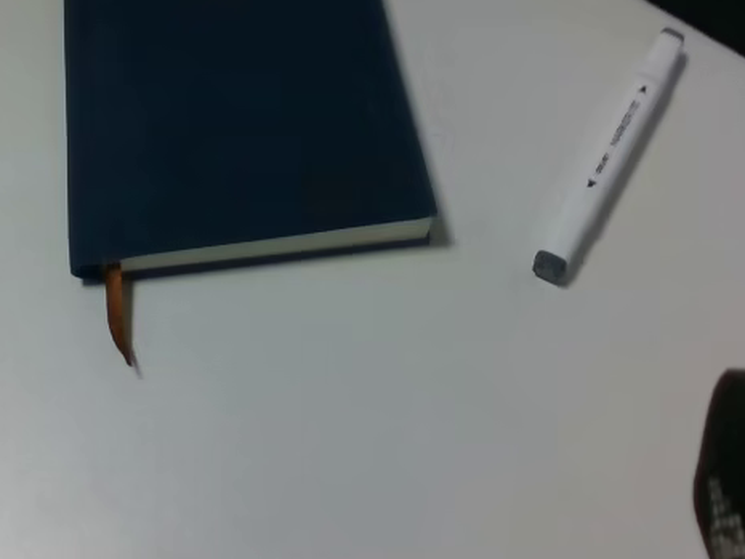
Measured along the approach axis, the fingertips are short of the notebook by 33.5 cm.
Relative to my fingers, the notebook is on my left.
